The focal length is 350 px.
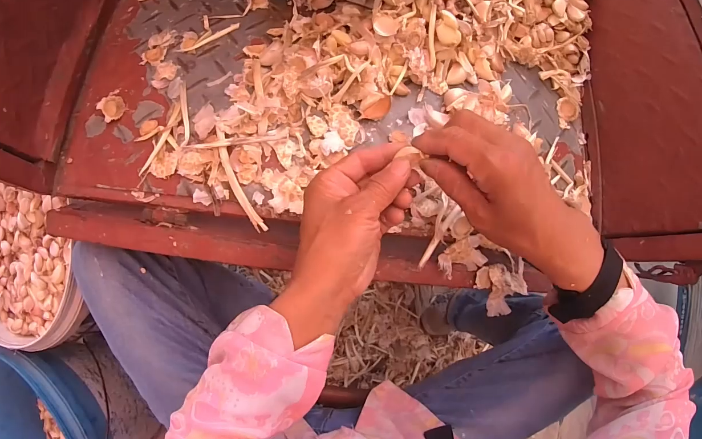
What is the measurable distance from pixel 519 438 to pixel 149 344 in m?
0.422

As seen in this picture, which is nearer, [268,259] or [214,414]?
[214,414]

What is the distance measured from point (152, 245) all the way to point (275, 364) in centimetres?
15.9

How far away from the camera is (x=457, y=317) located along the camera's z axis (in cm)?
59.9

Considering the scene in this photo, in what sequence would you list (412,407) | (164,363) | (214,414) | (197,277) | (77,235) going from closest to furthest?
(214,414), (77,235), (164,363), (412,407), (197,277)

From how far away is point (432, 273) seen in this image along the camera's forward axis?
1.092 ft

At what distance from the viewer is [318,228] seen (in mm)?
224

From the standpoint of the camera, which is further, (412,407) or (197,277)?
(197,277)

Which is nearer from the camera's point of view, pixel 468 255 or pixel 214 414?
pixel 214 414

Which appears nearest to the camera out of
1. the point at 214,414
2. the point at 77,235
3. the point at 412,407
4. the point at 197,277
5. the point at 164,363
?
the point at 214,414

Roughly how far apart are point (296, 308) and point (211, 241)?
0.118 metres

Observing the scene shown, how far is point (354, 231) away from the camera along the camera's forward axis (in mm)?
218

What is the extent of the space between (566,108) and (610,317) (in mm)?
281

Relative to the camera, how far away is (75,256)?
29.4 centimetres

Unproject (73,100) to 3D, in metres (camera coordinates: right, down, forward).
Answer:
(-0.273, -0.123, 0.253)

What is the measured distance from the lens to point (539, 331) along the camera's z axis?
35.1 cm

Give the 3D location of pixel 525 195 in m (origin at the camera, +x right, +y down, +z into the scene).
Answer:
(0.108, -0.015, 0.197)

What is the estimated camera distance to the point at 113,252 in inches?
11.72

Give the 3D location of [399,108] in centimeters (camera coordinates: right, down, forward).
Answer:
(4.9, -11.0, 33.7)

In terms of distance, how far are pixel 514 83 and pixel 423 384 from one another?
38.8 cm

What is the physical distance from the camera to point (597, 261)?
204 mm

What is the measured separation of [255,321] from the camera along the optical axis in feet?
0.721

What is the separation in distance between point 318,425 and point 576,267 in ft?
0.965
